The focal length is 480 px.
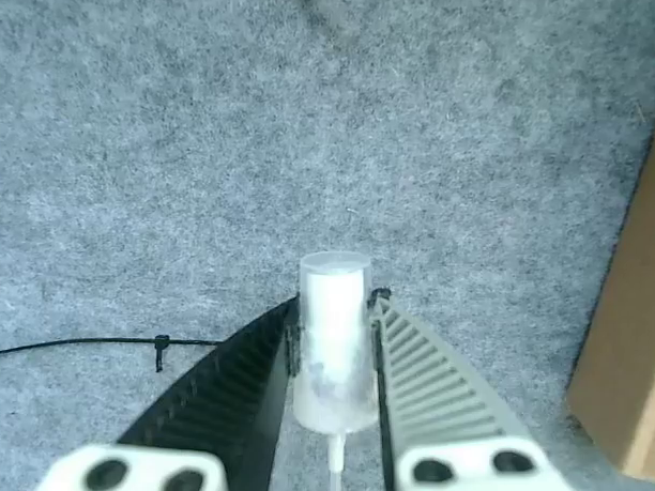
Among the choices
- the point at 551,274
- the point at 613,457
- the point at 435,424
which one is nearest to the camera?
the point at 435,424

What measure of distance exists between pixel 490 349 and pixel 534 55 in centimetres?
10.1

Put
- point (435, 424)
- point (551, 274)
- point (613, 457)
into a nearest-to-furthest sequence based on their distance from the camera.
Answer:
point (435, 424)
point (613, 457)
point (551, 274)

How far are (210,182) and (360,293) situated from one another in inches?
2.87

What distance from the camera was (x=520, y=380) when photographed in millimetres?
181

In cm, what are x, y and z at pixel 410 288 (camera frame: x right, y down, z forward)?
(3.0, 1.5, 17.3)

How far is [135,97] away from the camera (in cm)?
16.0

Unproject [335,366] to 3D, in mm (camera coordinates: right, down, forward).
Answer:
(2, 32, 127)

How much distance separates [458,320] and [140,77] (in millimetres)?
137

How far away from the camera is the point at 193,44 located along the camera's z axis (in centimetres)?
15.4

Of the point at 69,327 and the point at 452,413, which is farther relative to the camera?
the point at 69,327

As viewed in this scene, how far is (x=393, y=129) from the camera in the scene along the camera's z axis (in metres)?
0.158

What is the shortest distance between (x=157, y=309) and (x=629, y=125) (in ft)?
0.568

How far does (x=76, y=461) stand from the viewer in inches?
2.97

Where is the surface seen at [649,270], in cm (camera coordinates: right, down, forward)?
(9.6, 0.7, 14.5)

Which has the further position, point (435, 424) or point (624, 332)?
point (624, 332)

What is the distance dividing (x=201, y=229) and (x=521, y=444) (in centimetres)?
12.6

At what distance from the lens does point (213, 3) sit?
0.150m

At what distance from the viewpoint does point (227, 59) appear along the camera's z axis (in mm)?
155

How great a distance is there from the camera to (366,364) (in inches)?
5.07

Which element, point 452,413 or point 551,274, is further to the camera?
point 551,274

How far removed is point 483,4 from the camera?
14.6 cm
